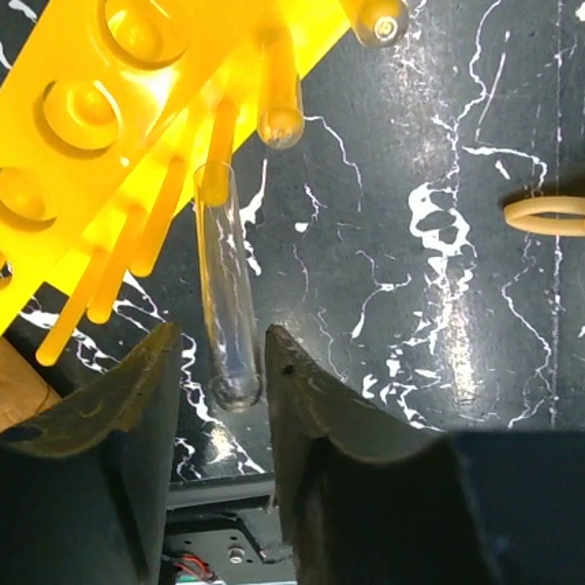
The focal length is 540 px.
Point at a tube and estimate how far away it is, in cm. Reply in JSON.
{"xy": [228, 308], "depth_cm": 12.9}
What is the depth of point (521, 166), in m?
0.228
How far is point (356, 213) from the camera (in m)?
0.249
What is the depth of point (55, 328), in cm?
21.2
